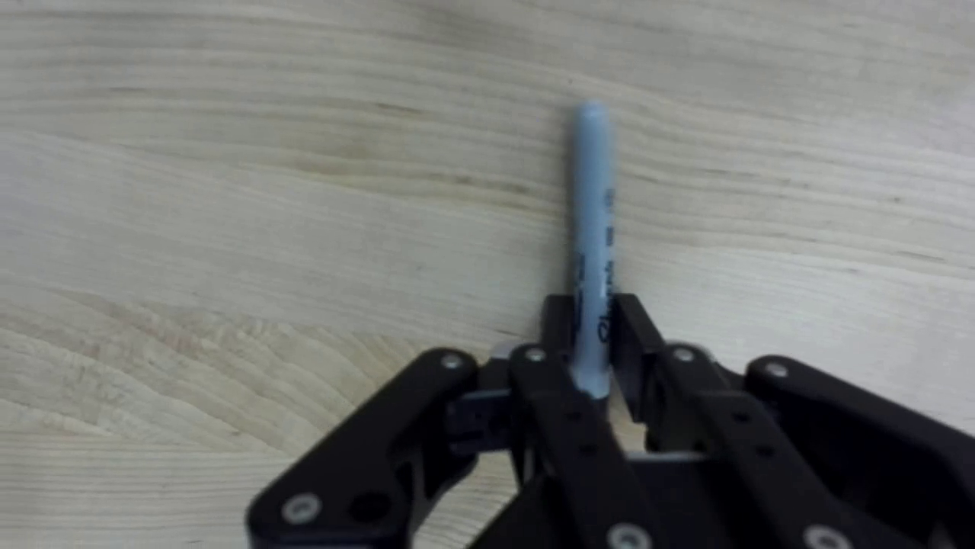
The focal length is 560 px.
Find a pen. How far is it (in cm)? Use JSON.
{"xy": [594, 184], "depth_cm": 15.8}
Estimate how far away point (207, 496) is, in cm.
17.2
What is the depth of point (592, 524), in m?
0.071
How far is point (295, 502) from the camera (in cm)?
8.4
